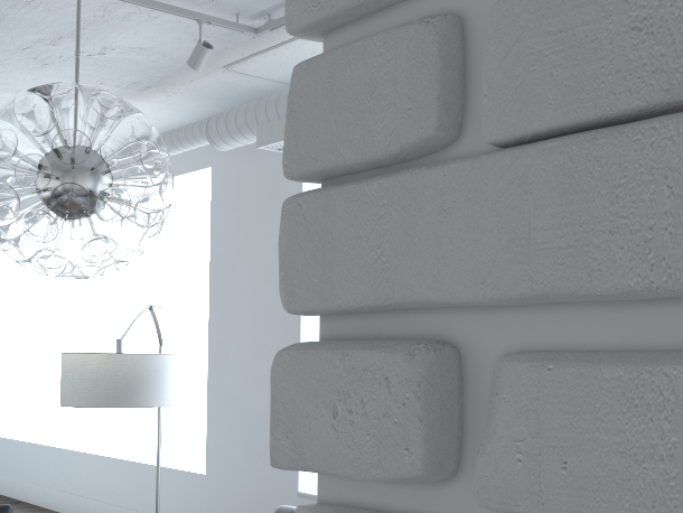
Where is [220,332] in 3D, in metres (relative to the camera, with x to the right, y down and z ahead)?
(-0.88, 0.55, 7.26)

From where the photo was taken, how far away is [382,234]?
444 mm

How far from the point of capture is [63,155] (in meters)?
2.63

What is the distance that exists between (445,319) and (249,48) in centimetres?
554

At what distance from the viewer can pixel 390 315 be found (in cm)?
46

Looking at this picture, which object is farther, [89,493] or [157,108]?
[89,493]

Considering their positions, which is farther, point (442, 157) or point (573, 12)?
point (442, 157)

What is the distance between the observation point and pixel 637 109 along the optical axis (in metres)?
0.35

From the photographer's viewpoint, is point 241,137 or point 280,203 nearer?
point 241,137

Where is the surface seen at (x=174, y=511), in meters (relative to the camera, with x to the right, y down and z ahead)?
(-1.28, 1.96, 7.61)

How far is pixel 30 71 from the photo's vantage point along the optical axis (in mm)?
6369

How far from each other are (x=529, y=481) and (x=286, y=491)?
629cm

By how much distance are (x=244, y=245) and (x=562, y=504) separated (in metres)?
6.76

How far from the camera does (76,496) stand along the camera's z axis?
8964mm

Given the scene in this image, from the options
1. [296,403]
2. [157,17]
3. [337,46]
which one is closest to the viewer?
[296,403]

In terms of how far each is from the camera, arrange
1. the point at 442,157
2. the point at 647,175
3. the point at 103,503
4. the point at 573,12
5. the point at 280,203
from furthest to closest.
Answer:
the point at 103,503 → the point at 280,203 → the point at 442,157 → the point at 573,12 → the point at 647,175

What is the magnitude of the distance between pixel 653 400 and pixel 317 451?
178 mm

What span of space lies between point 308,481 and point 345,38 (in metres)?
6.13

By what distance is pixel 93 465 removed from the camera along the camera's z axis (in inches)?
345

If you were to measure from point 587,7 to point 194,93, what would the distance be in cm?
661

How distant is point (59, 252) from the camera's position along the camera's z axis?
2.75 metres

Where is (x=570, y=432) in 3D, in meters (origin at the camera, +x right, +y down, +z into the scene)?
(0.08, 0.07, 0.36)

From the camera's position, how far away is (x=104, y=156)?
2.66 meters
